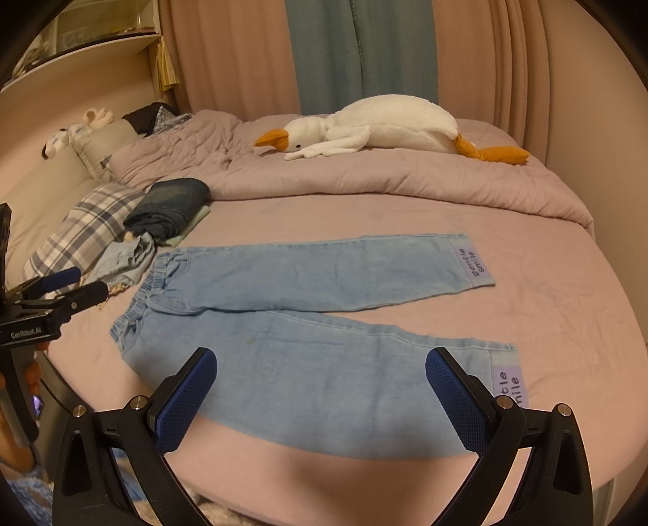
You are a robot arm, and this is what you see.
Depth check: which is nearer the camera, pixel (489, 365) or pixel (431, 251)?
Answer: pixel (489, 365)
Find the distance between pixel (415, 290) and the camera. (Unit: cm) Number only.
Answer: 36.4
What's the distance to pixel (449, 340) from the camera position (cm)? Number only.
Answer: 29.3
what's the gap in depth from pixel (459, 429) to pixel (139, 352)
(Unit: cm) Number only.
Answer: 25.5
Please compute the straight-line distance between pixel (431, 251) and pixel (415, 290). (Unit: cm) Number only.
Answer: 10.4
